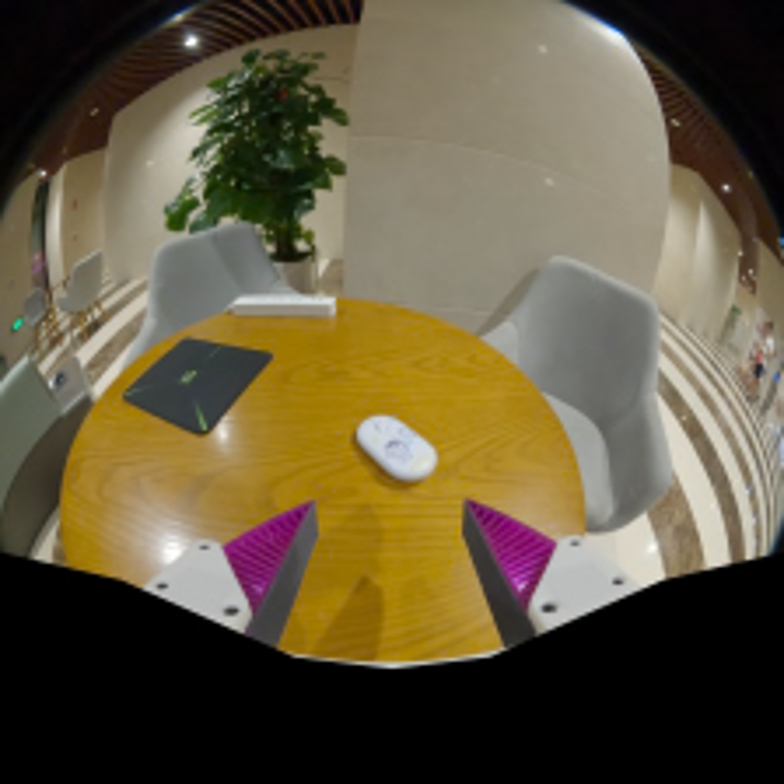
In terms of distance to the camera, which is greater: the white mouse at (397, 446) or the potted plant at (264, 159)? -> The potted plant
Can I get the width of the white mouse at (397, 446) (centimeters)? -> 5.7 cm
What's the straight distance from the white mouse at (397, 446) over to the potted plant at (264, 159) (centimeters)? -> 146.8 cm
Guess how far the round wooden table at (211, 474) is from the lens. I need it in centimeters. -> 30.7 cm
